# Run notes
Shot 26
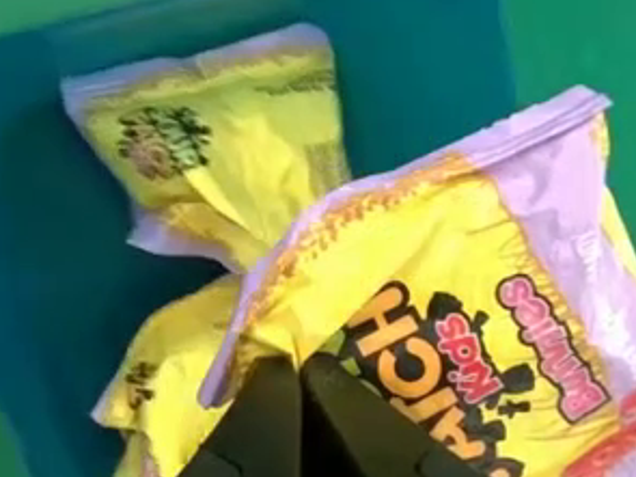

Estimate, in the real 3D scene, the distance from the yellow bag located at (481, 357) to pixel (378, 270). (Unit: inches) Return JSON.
{"result_in": 0.8}
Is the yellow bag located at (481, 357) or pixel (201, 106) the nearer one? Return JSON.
{"result": "yellow bag located at (481, 357)"}
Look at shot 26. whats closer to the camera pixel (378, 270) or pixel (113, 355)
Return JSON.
{"result": "pixel (378, 270)"}
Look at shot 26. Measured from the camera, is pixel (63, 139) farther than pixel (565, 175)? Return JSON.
{"result": true}
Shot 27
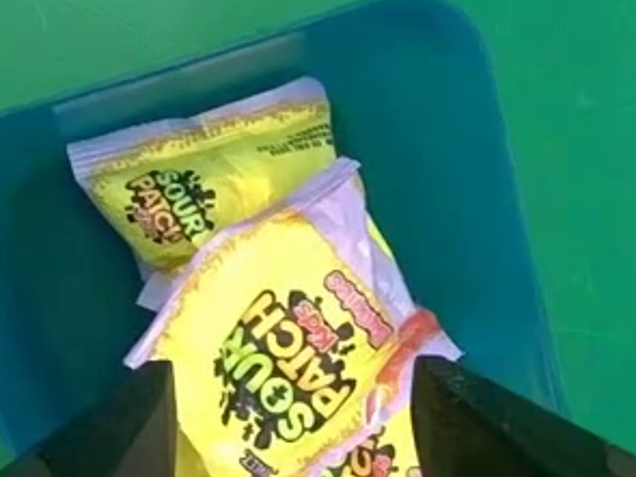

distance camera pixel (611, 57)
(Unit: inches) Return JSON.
{"result_in": 9.9}
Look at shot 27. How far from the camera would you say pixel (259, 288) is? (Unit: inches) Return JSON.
{"result_in": 6.7}
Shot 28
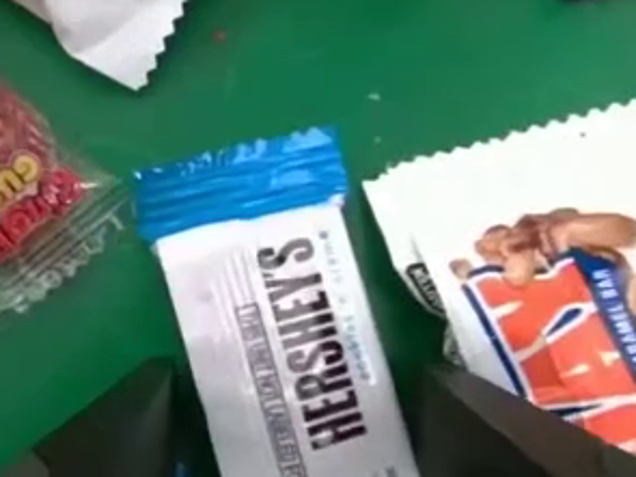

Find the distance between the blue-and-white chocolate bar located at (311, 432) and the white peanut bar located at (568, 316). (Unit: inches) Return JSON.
{"result_in": 1.6}
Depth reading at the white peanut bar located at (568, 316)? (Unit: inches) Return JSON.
{"result_in": 4.1}
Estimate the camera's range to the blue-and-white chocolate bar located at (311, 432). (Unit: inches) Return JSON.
{"result_in": 4.0}
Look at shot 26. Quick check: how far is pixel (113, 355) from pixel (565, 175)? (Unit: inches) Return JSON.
{"result_in": 5.6}
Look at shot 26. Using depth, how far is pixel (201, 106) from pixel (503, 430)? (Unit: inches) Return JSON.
{"result_in": 4.4}
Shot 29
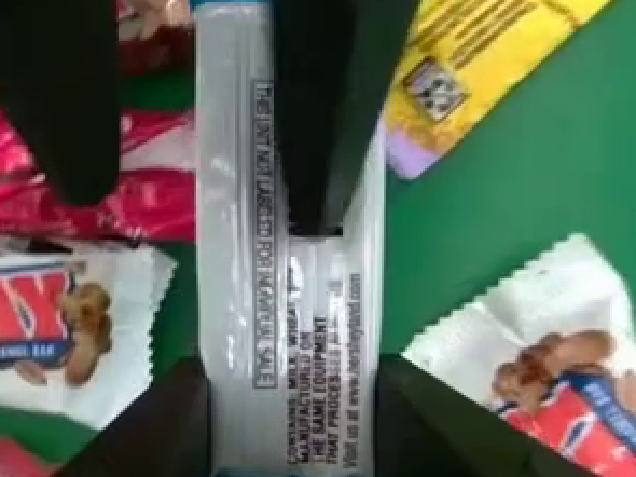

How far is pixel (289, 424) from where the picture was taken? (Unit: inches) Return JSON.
{"result_in": 3.9}
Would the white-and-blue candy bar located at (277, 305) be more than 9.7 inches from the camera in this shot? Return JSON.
{"result": false}
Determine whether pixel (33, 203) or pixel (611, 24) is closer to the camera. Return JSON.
{"result": "pixel (33, 203)"}
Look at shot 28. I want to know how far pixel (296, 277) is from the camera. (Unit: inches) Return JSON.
{"result_in": 4.1}
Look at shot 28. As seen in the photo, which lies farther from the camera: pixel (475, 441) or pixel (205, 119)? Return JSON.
{"result": "pixel (205, 119)"}
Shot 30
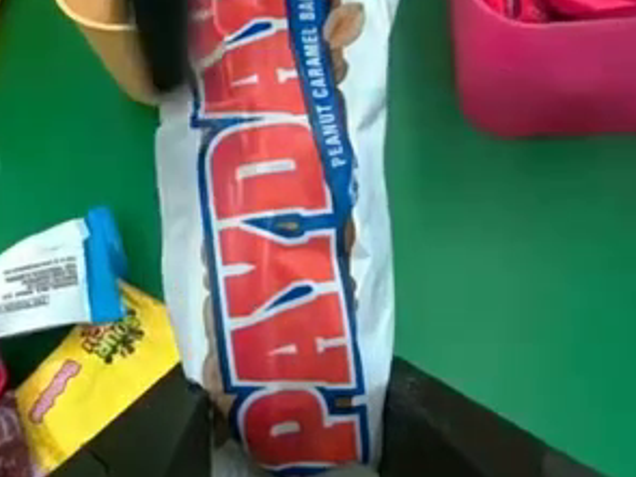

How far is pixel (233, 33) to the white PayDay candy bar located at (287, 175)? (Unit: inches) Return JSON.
{"result_in": 0.8}
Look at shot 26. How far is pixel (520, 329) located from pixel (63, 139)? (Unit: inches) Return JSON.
{"result_in": 5.4}
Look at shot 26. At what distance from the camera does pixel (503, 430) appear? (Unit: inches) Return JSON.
{"result_in": 4.1}
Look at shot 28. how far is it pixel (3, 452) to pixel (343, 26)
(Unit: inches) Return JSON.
{"result_in": 3.5}
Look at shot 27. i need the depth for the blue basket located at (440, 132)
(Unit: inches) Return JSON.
{"result_in": 7.2}
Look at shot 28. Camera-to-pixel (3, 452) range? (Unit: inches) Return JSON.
{"result_in": 3.9}
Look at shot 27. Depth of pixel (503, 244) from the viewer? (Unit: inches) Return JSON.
{"result_in": 6.9}
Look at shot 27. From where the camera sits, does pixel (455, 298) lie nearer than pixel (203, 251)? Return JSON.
{"result": false}
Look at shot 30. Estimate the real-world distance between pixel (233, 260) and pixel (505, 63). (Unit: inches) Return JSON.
{"result_in": 6.8}
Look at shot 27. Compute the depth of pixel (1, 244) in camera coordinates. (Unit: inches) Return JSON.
{"result_in": 7.6}
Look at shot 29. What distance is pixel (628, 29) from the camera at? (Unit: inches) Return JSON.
{"result_in": 6.5}
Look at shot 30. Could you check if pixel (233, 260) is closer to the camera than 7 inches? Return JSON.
{"result": true}
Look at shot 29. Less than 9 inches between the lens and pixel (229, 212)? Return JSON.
{"result": true}
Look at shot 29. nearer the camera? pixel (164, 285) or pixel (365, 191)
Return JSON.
{"result": "pixel (365, 191)"}
